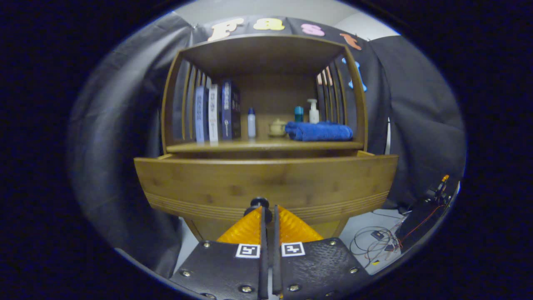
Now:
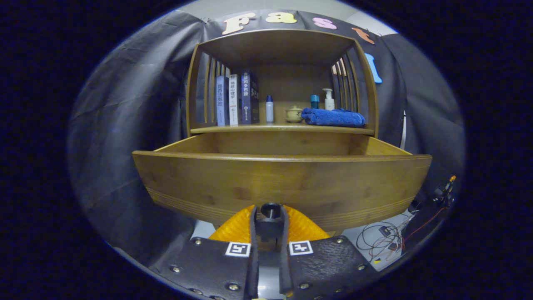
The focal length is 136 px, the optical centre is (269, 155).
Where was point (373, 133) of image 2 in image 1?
[362, 147]
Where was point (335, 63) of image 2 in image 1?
[321, 72]
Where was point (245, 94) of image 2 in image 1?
[225, 107]
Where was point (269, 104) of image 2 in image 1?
[251, 117]
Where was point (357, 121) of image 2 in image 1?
[345, 135]
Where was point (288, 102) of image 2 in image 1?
[271, 115]
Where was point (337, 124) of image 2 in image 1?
[324, 139]
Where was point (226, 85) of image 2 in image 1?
[206, 96]
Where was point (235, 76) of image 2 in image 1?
[215, 86]
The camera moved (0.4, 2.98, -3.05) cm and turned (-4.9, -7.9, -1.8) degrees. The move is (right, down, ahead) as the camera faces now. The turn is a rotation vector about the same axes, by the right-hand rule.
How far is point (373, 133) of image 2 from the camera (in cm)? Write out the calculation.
In image 1: (362, 147)
Lens distortion: too large to triangulate
Depth: about 29.6 cm
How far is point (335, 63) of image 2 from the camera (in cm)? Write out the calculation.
In image 1: (321, 72)
Lens distortion: too large to triangulate
Depth: about 44.9 cm
